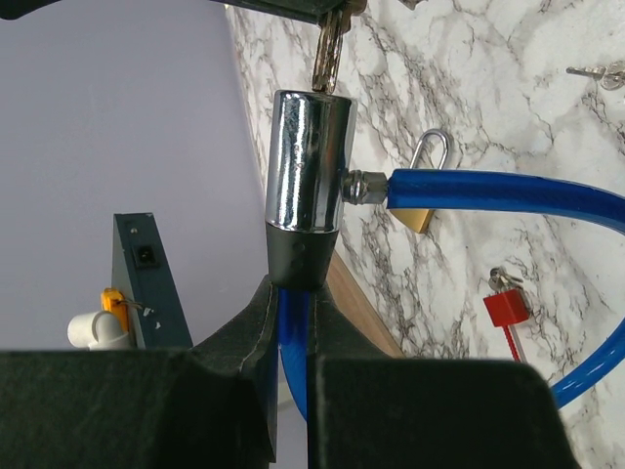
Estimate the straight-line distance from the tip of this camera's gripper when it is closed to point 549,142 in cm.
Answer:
29.5

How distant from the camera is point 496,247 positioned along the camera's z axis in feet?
1.250

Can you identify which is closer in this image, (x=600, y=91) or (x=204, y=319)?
(x=600, y=91)

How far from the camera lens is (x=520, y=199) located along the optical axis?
0.385ft

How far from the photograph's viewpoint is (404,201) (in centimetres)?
11.7

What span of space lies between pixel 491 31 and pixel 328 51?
328 millimetres

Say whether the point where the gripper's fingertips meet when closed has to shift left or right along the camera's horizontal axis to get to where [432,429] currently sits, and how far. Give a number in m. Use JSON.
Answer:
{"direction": "right", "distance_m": 0.016}

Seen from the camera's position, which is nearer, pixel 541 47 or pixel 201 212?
pixel 541 47

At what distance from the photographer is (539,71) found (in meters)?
0.329

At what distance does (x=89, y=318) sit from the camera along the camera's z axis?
372mm

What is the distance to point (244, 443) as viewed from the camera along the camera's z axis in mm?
67

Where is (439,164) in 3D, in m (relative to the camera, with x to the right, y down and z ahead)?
(0.140, -0.083, 0.427)

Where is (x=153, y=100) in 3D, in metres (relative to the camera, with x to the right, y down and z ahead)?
(-0.320, -0.275, 0.752)

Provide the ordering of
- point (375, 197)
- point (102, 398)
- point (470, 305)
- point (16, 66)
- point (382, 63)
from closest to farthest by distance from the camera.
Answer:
point (102, 398)
point (375, 197)
point (470, 305)
point (382, 63)
point (16, 66)

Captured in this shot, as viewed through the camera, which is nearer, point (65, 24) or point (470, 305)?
point (470, 305)

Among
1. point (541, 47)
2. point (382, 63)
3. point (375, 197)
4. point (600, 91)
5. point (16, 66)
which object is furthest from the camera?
point (16, 66)

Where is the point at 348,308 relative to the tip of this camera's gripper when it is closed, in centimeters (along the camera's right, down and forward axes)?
(5.6, 8.6, 43.2)

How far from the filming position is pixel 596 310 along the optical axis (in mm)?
313

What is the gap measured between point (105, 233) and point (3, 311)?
0.600 feet

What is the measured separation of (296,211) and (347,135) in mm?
26

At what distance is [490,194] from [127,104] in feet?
2.532

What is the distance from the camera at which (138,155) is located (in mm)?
714

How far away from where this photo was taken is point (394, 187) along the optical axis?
115 millimetres

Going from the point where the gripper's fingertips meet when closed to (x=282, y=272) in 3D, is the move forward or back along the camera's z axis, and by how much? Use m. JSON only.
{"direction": "back", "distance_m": 0.029}

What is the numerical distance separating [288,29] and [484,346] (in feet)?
1.921

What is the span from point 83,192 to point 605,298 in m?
0.734

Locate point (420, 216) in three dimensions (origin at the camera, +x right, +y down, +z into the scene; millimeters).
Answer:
(122, -26, 443)
